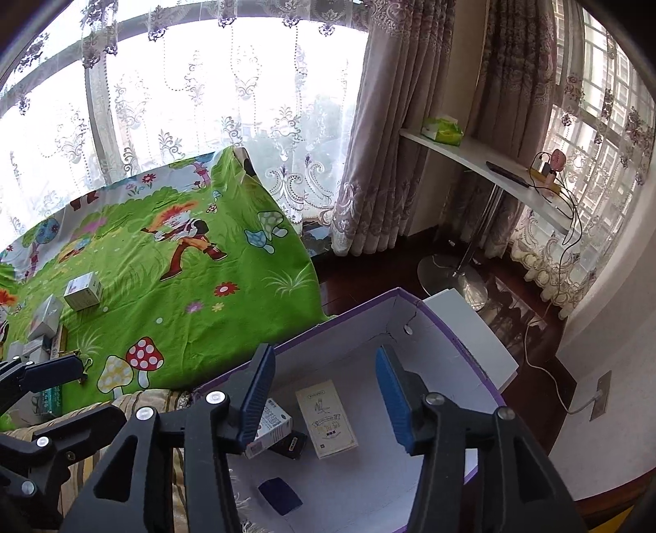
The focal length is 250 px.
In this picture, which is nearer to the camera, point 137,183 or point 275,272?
point 275,272

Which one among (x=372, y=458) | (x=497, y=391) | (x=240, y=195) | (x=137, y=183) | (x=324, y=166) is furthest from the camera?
(x=324, y=166)

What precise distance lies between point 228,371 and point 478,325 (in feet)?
1.532

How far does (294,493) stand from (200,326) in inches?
9.94

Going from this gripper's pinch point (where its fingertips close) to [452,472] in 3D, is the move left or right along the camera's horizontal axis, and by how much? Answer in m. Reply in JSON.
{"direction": "right", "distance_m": 0.031}

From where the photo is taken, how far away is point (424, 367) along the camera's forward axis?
13.58 inches

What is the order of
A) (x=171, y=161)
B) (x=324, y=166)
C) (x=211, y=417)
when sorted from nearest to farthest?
(x=211, y=417)
(x=171, y=161)
(x=324, y=166)

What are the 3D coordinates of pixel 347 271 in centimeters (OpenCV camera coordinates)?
(12.1, -5.9, 123.1)

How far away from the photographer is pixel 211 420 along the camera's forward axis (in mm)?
65

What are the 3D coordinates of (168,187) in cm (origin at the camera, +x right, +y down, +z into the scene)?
(-40.9, -25.4, 54.4)

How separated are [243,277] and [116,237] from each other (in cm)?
36.7

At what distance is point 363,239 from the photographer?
1.132 meters

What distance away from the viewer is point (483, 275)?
53.49 inches

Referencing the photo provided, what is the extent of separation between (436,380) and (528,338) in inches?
45.85

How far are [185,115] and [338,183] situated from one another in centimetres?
71.0

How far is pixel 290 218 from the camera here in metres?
1.062

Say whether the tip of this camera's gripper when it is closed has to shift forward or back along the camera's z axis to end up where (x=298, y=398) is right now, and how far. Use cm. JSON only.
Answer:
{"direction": "forward", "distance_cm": 17.3}

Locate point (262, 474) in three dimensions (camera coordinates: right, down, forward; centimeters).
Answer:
(-8.0, 24.9, 25.4)

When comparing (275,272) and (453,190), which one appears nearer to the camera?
(275,272)

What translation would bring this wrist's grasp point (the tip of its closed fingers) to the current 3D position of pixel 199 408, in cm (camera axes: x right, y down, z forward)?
(-4.2, 0.4, -6.1)

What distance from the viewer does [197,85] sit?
0.503 m

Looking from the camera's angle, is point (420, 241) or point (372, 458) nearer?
point (372, 458)

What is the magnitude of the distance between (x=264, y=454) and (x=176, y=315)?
0.729 feet

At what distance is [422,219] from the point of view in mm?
1343

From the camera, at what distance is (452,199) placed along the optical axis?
1351 mm

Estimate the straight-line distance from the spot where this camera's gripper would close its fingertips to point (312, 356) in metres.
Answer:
0.211

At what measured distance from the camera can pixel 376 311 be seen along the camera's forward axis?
339 mm
